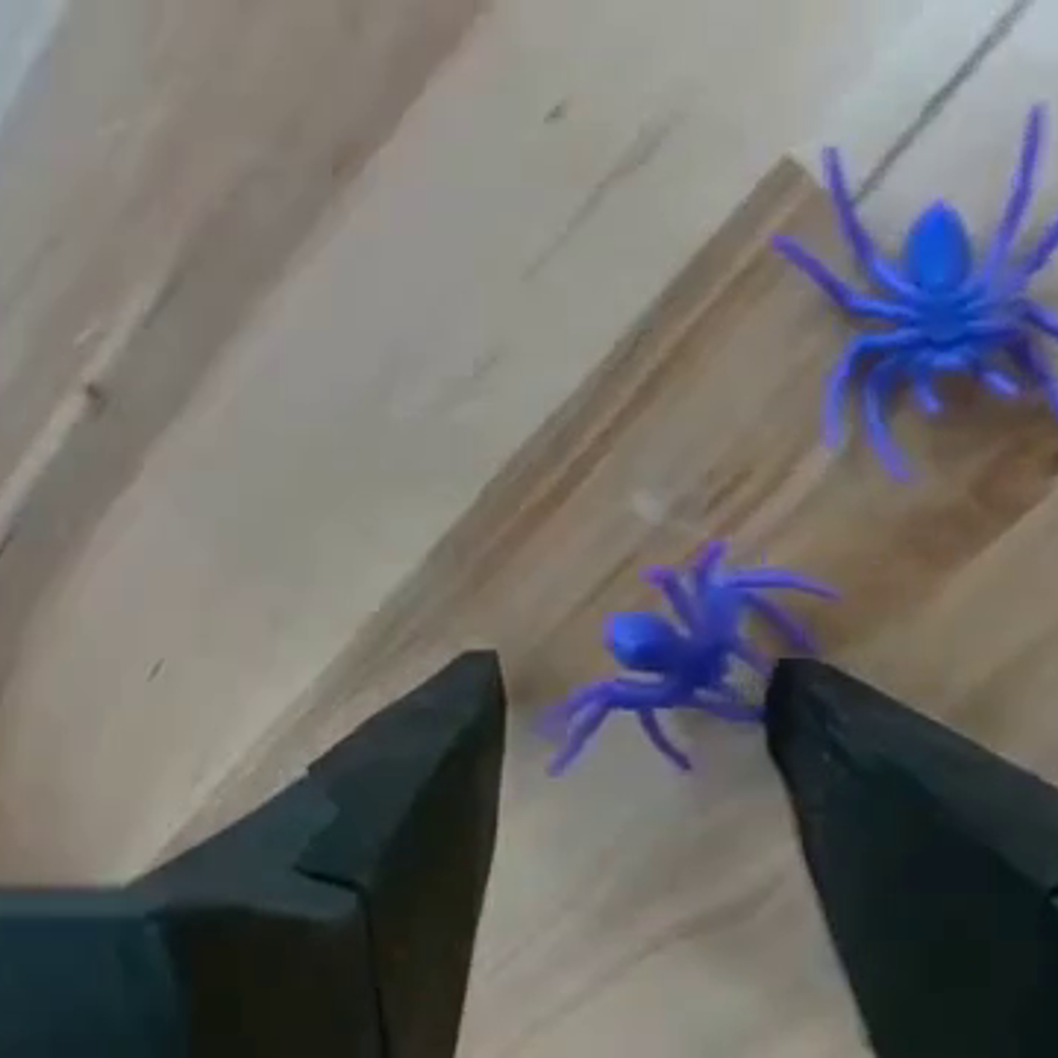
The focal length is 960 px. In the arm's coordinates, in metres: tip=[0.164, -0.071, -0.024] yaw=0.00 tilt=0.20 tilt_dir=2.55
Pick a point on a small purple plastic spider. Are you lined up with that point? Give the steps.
Small purple plastic spider: at (671, 648)
Spot straight below the gripper: (660, 703)
Offset right in the picture ≈ 0.002 m
Offset up in the picture ≈ 0.008 m
Picture right, in the arm's axes = (cos(yaw), sin(yaw)) = (cos(0.00), sin(0.00)) = (1.000, 0.000)
Picture up, in the arm's axes = (-sin(yaw), cos(yaw)) = (0.000, 1.000)
Move = offset right × picture right + offset up × picture up = 0.002 × (1.000, 0.000) + 0.008 × (0.000, 1.000) = (0.002, 0.008) m
Goal = tip + move = (0.164, -0.071) + (0.002, 0.008) = (0.166, -0.063) m
Distance to move = √(0.002² + 0.008²) = 0.008 m
Lined up (within 0.02 m)? 0.008 < 0.02, so yes
